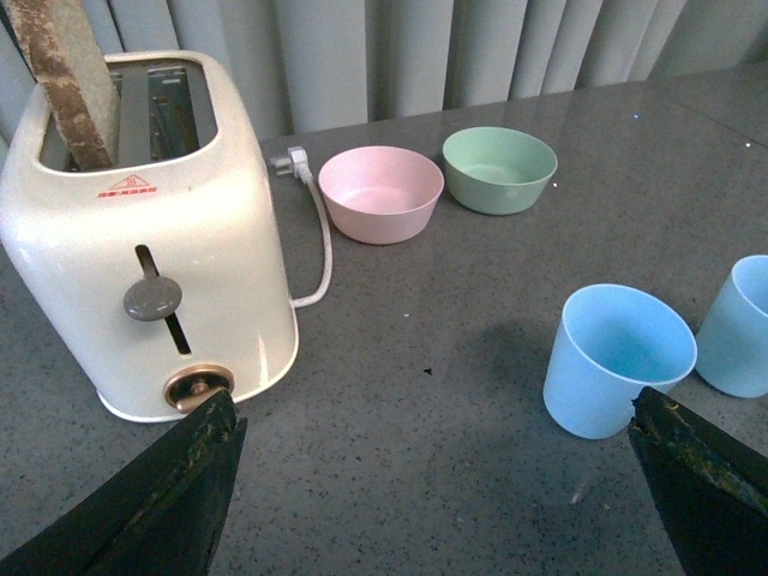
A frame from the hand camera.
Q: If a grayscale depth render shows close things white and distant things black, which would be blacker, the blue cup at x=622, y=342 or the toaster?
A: The blue cup.
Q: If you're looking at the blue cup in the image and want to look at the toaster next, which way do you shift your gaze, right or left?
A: Left.
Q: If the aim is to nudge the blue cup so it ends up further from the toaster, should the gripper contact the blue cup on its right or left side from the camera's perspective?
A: Left.
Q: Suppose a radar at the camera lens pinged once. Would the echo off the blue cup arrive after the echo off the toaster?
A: Yes.
